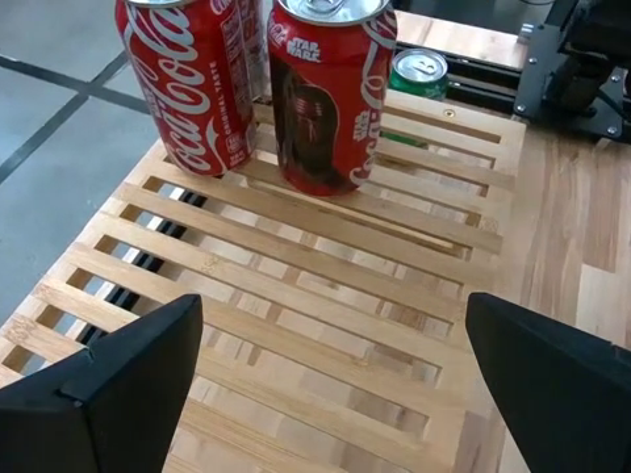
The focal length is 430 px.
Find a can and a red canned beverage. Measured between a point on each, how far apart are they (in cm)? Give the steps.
Can: pixel (330, 34), depth ~ 19.9 cm
Red canned beverage: pixel (182, 33), depth ~ 21.9 cm
Offset in the image plane ~ 7.6 cm
Depth offset = 21.9 - 19.9 = 2.0 cm
Distance = sqrt(offset in the image plane**2 + depth offset**2) = sqrt(7.6**2 + 2.0**2) = 7.9 cm
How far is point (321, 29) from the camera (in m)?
0.198
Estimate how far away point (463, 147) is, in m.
0.317
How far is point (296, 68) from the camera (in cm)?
21.3
